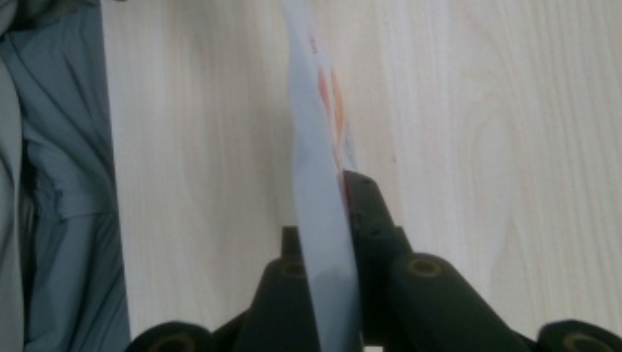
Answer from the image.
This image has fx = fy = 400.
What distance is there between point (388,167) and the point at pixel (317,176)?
18.4 cm
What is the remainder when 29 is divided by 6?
The remainder is 5.
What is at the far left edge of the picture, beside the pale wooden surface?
Grey and bluish fabric
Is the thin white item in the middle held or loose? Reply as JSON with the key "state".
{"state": "held"}
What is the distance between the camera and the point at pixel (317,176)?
8.8 cm
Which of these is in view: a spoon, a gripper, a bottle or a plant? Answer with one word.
Gripper
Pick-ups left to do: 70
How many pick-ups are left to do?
70 pick-ups
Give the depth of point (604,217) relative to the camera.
26.0 cm
